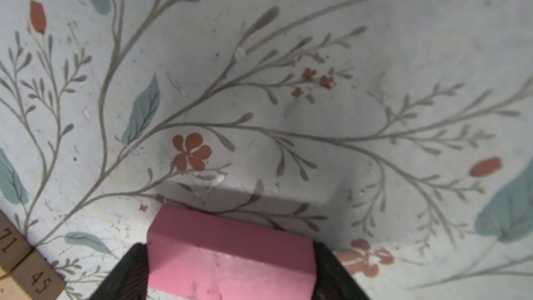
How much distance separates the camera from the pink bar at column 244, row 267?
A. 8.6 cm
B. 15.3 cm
A

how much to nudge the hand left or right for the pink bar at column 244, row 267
0.6 cm to the right

